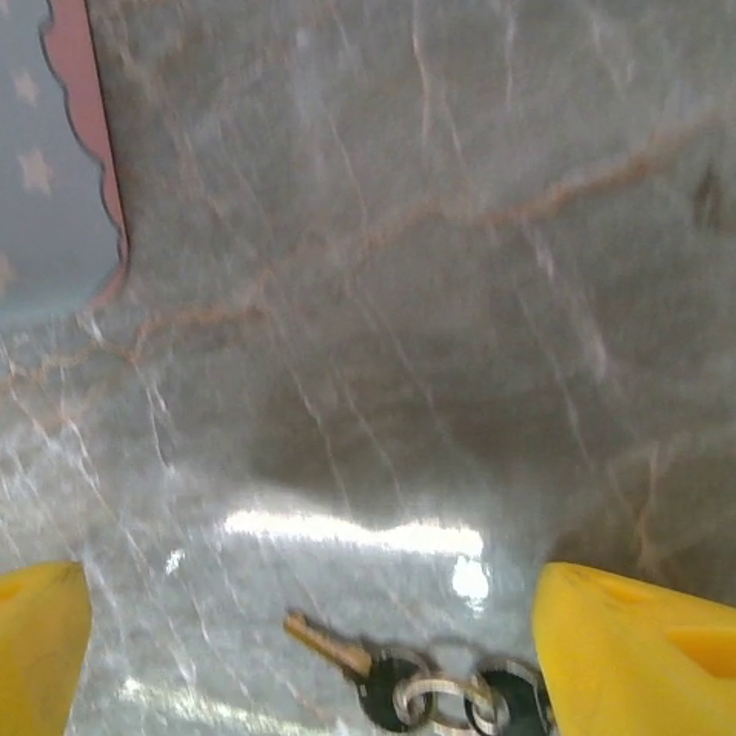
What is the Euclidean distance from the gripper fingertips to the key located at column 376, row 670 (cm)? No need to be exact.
3
